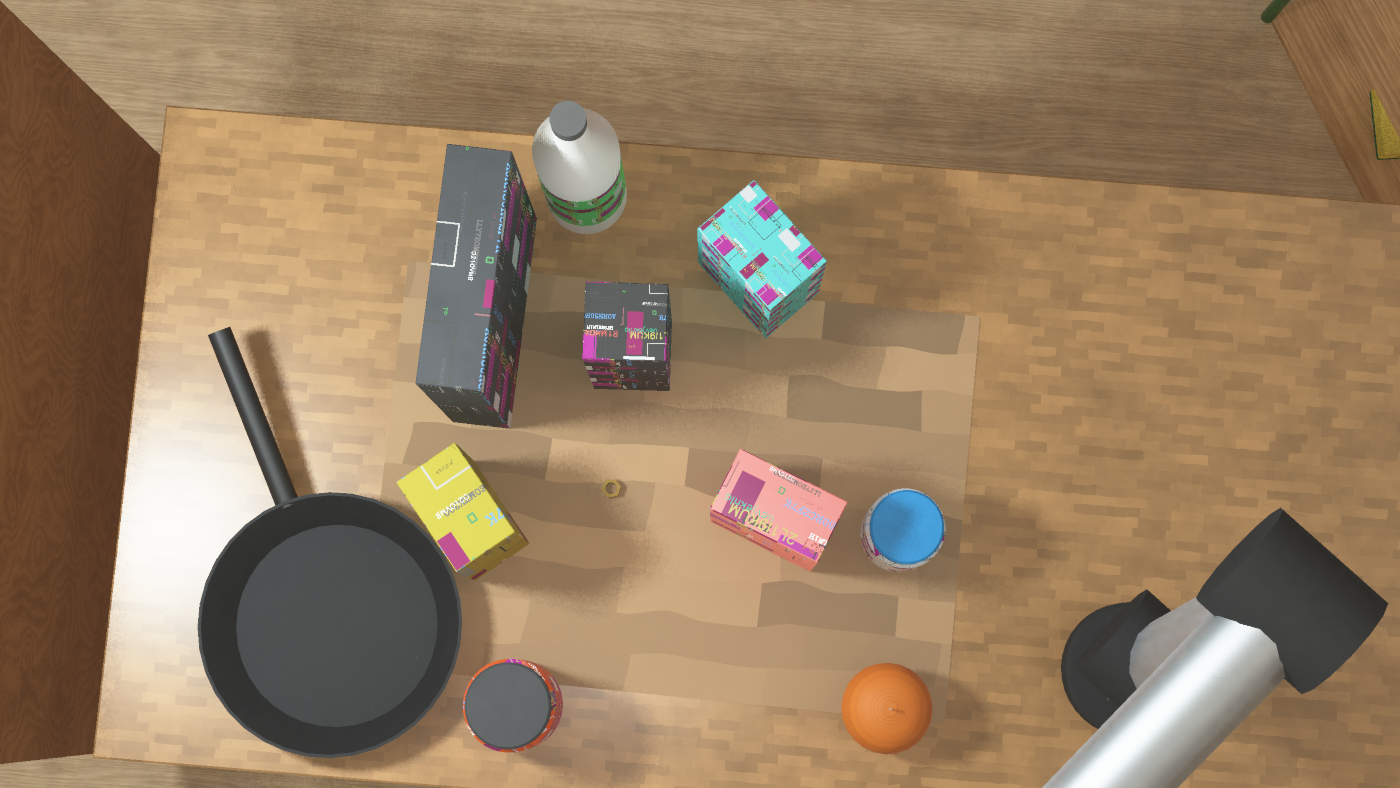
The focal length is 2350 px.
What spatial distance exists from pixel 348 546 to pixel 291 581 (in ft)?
0.201

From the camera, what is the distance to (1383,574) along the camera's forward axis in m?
2.177

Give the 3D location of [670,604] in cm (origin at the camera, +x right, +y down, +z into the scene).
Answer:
(-2.7, 19.5, 217.5)

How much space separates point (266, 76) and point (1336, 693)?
5.137ft

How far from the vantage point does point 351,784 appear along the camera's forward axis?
9.468 ft

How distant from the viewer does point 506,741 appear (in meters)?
2.038

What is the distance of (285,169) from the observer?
87.71 inches

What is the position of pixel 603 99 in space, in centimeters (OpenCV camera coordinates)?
(-12.3, -37.5, 299.0)

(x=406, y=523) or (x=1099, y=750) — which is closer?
(x=1099, y=750)

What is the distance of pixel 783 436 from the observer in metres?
2.194

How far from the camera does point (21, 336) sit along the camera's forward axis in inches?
81.99

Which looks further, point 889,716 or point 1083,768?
point 889,716

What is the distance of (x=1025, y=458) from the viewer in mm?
2191

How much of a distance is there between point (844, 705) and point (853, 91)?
1103 mm

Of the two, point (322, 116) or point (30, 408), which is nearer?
point (30, 408)

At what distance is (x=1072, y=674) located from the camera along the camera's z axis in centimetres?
213.2

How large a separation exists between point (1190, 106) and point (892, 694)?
1186 mm
